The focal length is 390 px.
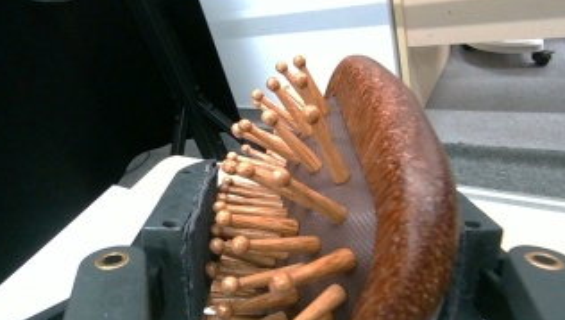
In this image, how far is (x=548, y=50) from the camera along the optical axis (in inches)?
60.11

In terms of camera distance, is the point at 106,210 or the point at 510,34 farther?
the point at 510,34

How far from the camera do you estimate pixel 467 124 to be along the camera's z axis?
141.0cm

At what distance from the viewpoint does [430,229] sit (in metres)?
0.065

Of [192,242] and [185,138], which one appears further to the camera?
[185,138]

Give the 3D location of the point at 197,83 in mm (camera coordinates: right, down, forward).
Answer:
(-320, -289, 1458)

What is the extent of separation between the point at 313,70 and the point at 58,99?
898 mm

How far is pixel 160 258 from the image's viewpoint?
0.076 meters

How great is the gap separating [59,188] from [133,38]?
591 mm

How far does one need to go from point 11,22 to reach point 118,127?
47.5 cm

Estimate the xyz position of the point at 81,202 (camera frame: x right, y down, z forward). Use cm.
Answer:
(-73.6, 15.7, 139.2)

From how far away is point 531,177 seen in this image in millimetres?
1142

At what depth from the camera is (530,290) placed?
65 mm

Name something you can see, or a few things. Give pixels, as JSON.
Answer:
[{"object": "hairbrush", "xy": [376, 222]}]

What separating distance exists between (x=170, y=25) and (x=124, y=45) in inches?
8.26

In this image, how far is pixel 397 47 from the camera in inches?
50.38

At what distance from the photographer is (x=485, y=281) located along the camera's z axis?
0.253 ft
